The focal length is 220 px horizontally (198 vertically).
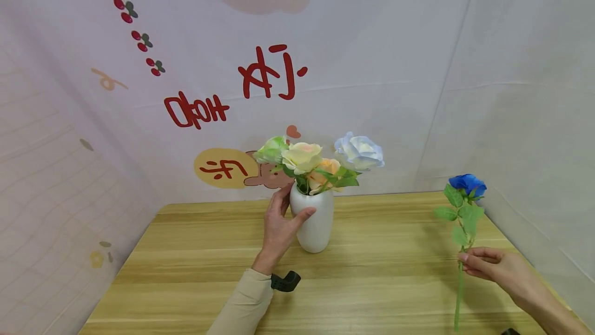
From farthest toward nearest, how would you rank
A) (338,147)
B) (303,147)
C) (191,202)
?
(191,202) → (303,147) → (338,147)

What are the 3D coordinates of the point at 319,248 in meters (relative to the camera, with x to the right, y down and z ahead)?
(0.052, 0.228, 0.544)

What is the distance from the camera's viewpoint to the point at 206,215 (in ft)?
2.247

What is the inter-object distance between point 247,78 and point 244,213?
1.448 ft

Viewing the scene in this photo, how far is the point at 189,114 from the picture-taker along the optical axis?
503 millimetres

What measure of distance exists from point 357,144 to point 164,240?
0.620 m

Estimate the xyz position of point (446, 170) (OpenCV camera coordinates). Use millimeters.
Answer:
(451, 13, 665)

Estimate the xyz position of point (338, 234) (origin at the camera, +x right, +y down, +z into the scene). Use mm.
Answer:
(110, 210, 610)

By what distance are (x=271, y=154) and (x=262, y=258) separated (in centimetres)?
21.2

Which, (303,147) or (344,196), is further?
(344,196)

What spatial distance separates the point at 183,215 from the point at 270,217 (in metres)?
0.421

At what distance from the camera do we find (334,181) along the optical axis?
0.397 m

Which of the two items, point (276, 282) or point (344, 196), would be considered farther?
point (344, 196)

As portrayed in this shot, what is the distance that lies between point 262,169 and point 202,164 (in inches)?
6.64

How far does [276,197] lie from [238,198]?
34.1 cm

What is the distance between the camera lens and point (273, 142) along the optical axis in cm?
40.4

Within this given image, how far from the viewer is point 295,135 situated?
55.9 centimetres

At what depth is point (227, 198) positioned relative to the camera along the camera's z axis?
71.7cm

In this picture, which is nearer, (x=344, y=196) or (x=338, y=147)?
(x=338, y=147)

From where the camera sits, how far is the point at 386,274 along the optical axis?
50.7 cm

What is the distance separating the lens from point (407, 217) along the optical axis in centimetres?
64.5

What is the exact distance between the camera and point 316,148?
388mm

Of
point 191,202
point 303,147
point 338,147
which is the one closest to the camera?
point 338,147
